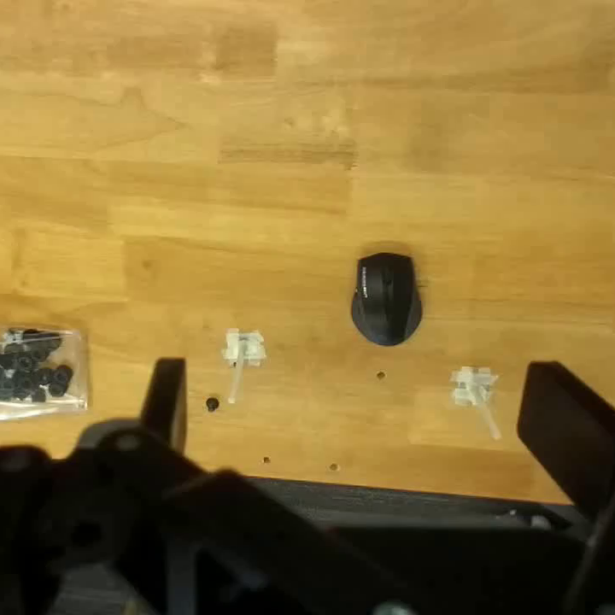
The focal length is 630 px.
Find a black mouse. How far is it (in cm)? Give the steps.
Position in the image: (387, 308)
Endpoints: (386, 253), (386, 345)
Size in the image = 345 - 253 = 92 px
Physical size ≈ 9.7 cm
Distance from the camera = focal length · physical size / size in the image = 630 · 9.7 / 92 = 66.4 cm
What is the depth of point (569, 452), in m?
0.14
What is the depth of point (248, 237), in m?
0.65
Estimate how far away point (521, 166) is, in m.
0.59
